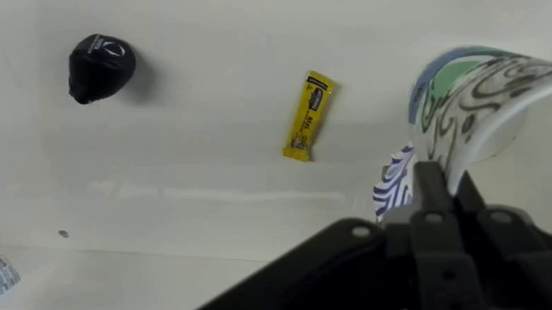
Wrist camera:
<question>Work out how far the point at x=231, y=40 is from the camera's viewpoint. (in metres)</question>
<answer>~0.500 m</answer>
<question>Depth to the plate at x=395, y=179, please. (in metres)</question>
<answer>~0.366 m</answer>
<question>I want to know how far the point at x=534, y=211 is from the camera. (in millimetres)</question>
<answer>~210 mm</answer>
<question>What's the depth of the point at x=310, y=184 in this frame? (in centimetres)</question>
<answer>~59.3 cm</answer>
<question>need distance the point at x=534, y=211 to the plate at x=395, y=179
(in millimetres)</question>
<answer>~157 mm</answer>
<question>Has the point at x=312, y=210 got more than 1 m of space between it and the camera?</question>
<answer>no</answer>
